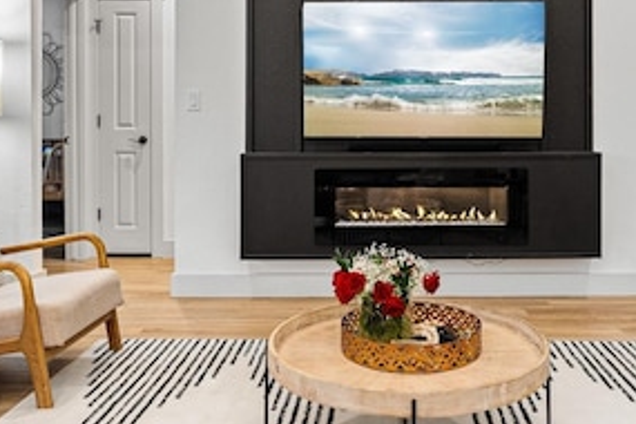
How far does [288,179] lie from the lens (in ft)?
15.5

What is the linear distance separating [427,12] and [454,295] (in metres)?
1.82

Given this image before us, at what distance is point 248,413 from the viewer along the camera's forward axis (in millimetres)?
2954

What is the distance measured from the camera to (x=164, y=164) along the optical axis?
21.3 feet

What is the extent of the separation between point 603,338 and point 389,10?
2.33 meters

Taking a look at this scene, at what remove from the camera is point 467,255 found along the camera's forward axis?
15.4ft

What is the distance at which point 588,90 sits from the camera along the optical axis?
466 centimetres

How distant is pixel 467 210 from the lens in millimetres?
4776

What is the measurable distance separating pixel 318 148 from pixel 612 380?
2335mm

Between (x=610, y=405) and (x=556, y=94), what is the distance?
7.62 ft

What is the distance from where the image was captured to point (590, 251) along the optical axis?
4.62m

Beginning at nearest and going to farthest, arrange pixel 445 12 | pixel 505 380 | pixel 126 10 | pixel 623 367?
pixel 505 380, pixel 623 367, pixel 445 12, pixel 126 10

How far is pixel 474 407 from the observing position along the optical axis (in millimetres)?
2094

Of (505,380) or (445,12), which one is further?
(445,12)

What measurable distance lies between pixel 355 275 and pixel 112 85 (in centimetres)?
463

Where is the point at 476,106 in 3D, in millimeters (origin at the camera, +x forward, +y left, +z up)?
(4639, -1015, 677)

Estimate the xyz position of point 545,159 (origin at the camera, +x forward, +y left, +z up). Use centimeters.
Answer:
(459, -144, 33)

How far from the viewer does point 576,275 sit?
4.77 metres

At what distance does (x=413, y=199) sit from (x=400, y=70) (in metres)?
0.84

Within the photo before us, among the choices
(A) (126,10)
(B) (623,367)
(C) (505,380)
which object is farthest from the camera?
(A) (126,10)

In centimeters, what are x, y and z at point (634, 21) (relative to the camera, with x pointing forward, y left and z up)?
(462, -207, 124)

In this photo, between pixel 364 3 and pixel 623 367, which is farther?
pixel 364 3

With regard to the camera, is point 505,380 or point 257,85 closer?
point 505,380
